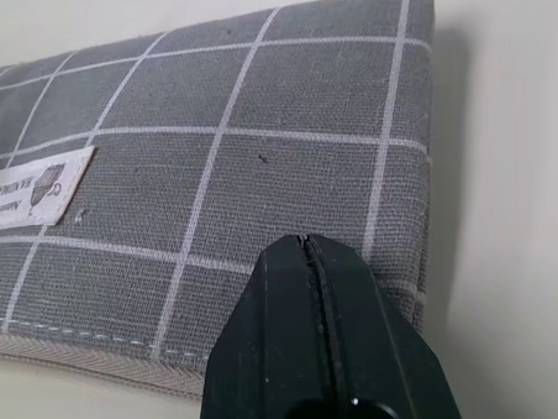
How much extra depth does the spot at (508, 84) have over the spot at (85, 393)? 2.5 centimetres
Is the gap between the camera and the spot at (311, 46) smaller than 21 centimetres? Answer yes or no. yes
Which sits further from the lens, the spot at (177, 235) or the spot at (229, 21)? the spot at (229, 21)
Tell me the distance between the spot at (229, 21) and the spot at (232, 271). 9.1 centimetres
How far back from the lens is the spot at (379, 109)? 11.6 centimetres
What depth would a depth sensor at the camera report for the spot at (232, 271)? 10.0 centimetres
